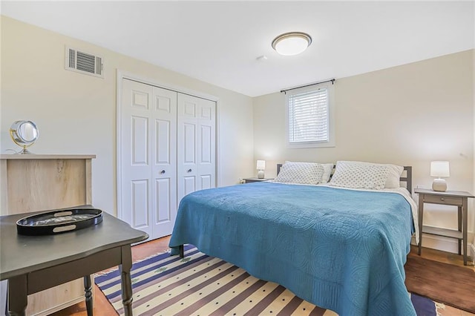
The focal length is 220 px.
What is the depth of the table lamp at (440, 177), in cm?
252.0
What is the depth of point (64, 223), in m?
0.992
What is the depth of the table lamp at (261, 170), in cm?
428.1
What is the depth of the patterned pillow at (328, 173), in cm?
339.9
